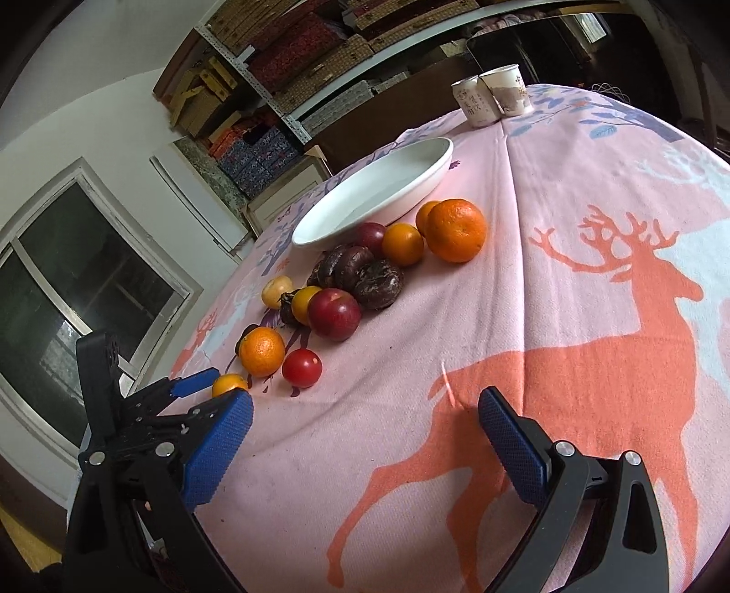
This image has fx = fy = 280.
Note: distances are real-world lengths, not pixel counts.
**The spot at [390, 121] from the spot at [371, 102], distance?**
12.9 cm or so.

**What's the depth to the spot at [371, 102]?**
It's about 100.2 cm away.

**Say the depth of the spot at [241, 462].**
18.3 cm or so.

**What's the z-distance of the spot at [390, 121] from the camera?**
104.2 cm from the camera.

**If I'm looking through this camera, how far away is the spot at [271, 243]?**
61.6 cm or so.

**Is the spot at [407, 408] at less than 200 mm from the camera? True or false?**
true

